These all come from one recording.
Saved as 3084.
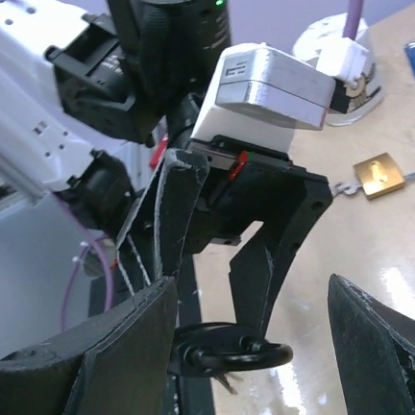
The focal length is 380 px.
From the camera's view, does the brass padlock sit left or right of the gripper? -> right
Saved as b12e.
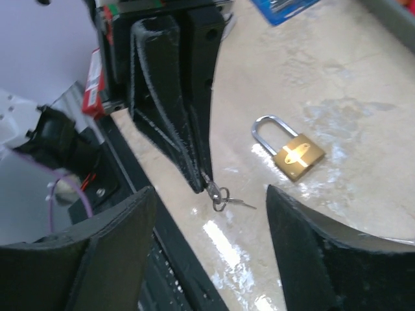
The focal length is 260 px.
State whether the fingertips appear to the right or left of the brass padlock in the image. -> left
